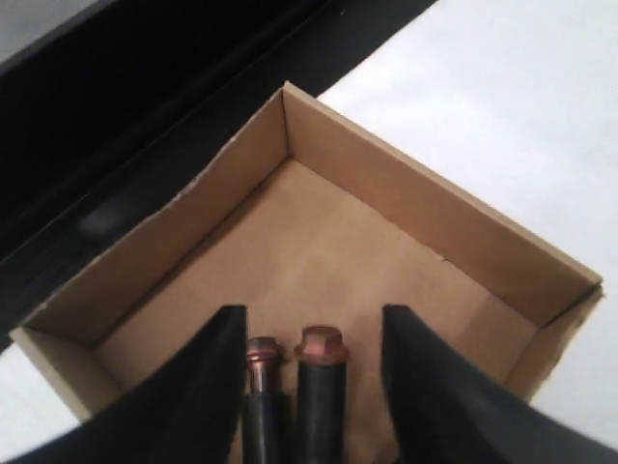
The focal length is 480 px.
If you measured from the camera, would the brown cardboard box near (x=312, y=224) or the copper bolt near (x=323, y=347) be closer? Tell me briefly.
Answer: The copper bolt sits closer.
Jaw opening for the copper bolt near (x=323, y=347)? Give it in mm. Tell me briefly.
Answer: 19 millimetres
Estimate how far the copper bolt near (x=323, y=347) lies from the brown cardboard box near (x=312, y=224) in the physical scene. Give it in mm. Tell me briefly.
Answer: I'd say 64 millimetres.
